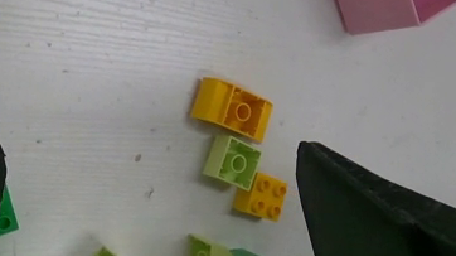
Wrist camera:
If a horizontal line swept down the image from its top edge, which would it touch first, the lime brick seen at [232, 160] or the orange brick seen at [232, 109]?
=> The orange brick.
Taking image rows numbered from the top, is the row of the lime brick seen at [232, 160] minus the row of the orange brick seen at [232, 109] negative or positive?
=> Positive.
